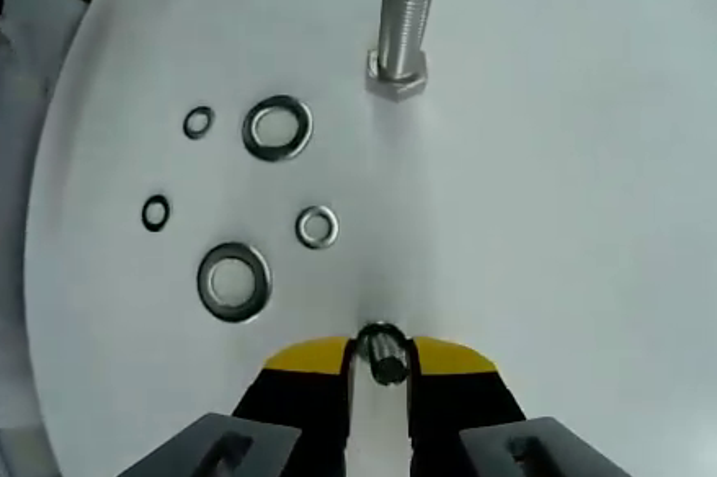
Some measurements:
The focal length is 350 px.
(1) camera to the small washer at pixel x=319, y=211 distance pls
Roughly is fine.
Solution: Approximately 0.15m.
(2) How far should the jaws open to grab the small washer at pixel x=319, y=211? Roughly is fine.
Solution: My estimate is 0.02m.
